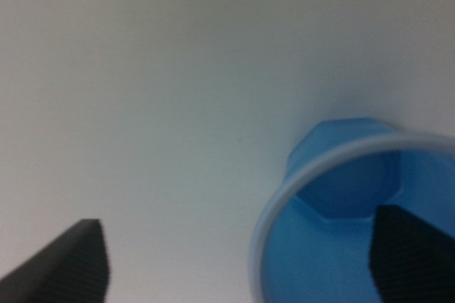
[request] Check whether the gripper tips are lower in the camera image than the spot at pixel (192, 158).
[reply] Yes.
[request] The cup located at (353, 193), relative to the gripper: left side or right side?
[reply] Right.
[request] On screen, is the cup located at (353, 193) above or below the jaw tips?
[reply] Above.
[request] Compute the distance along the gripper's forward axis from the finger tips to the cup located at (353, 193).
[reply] 4.8cm.
